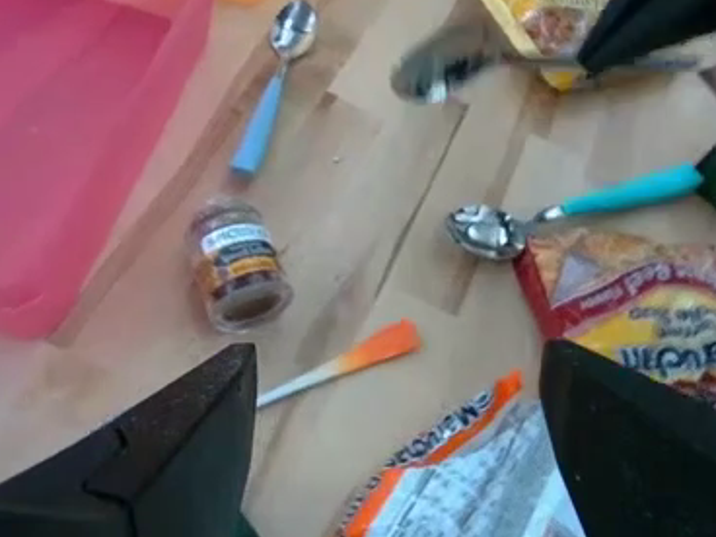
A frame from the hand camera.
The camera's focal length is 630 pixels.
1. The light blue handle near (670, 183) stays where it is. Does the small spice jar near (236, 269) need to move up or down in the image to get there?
up
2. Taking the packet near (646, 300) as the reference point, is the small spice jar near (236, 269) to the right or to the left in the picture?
left
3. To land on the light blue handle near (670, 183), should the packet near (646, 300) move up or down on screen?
up
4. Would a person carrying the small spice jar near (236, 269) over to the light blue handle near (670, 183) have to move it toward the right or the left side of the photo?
right
